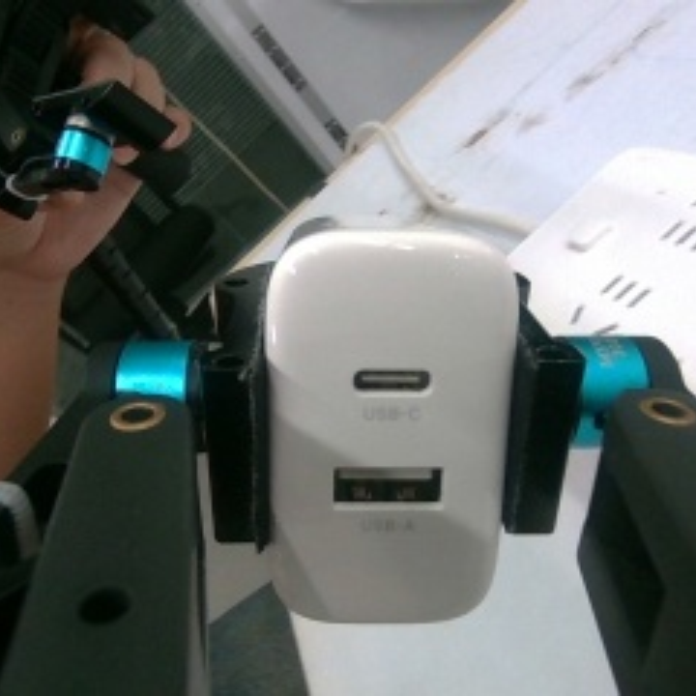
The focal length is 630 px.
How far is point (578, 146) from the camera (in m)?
0.33
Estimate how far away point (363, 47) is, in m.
1.97
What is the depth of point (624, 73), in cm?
34.2
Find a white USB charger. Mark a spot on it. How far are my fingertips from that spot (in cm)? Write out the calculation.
Where the fingertips would meet: pixel (365, 384), depth ≈ 11.2 cm
White USB charger: pixel (392, 479), depth ≈ 8.9 cm
Forward = object depth - fingertip depth = 8.9 - 11.2 = -2.3 cm
Right of the fingertips ≈ 0.2 cm
Down from the fingertips ≈ 1.2 cm
Straight-line distance = sqrt(forward^2 + right^2 + down^2) = sqrt((-2.3)^2 + 0.2^2 + 1.2^2) = 2.6 cm
